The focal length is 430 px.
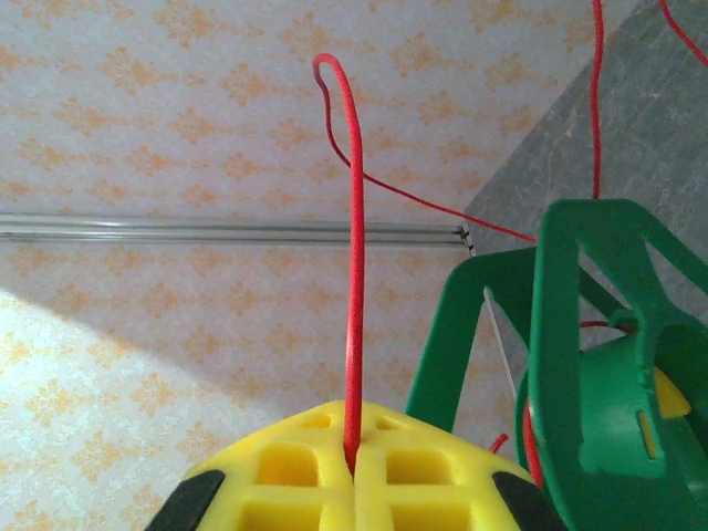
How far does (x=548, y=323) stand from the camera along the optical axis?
0.148 meters

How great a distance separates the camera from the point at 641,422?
0.169 m

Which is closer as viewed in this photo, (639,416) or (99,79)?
(639,416)

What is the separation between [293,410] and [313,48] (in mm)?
485

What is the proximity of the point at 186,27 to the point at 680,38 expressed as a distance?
1.601 feet

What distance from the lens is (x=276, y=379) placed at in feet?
2.136

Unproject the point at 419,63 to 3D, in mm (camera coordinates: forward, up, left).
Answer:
(503, 232, -72)

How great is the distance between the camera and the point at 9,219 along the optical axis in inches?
24.62

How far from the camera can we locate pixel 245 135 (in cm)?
56.5

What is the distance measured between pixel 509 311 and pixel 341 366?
480mm

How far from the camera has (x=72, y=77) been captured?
45.8 cm

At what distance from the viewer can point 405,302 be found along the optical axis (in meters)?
0.774

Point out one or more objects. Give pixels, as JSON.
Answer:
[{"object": "thin red cable", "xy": [354, 221]}, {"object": "green spool", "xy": [587, 365]}]

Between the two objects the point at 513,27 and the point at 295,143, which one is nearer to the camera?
the point at 513,27

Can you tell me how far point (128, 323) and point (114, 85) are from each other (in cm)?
33.3

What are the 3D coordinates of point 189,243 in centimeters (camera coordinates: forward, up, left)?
(71.3, 3.0, 27.9)

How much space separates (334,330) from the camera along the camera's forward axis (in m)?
0.713

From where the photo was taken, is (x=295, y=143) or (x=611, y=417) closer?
(x=611, y=417)
